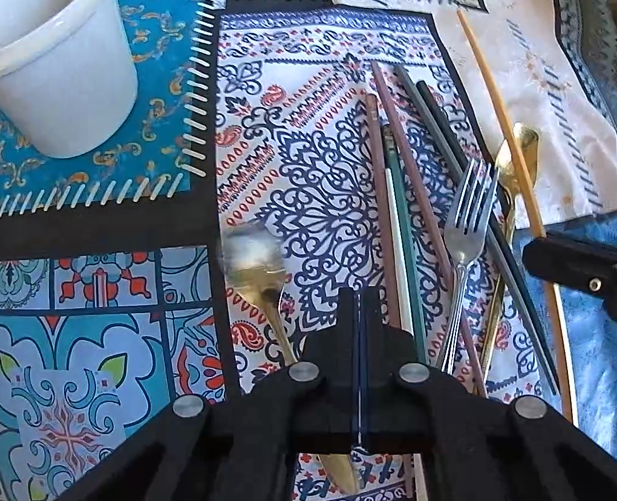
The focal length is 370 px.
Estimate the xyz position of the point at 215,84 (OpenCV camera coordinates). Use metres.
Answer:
(-0.061, -0.100, 0.210)

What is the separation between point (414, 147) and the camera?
0.214 m

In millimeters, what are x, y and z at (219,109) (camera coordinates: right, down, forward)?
(-55, -82, 206)

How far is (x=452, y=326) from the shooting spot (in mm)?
183

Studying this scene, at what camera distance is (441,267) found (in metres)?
0.190

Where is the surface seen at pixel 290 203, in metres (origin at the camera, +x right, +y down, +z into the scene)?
(-0.010, -0.025, 0.196)

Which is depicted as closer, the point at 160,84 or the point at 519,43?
the point at 160,84

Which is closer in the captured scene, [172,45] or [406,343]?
[406,343]

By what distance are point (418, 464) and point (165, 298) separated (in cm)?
15.1

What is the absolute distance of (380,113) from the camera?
0.717ft

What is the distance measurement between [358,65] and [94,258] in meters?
0.203

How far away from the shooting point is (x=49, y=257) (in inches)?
6.73

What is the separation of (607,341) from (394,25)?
0.289m

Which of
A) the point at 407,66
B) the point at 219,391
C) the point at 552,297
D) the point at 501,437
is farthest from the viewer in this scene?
the point at 407,66

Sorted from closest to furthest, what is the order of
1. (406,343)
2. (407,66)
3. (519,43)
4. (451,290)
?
(406,343), (451,290), (407,66), (519,43)

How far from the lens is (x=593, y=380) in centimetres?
18.5

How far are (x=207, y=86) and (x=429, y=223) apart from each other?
157mm

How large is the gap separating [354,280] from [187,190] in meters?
0.100

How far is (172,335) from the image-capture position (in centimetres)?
17.1

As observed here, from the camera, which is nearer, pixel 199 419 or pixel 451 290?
pixel 199 419

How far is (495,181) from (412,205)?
59 millimetres

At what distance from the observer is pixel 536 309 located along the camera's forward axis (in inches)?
7.63

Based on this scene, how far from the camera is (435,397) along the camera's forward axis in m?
0.073
